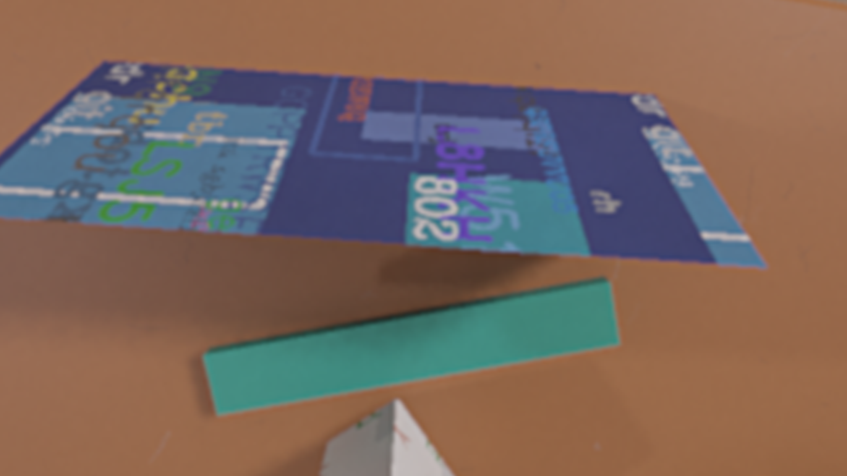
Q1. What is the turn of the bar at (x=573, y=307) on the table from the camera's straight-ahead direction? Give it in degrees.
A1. 83°

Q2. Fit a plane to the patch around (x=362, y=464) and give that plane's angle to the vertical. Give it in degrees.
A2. 0°

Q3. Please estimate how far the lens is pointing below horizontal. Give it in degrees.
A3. 79°

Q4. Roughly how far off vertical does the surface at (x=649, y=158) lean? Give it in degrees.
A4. 24°

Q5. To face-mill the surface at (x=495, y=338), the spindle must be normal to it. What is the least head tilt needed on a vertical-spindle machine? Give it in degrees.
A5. 0°

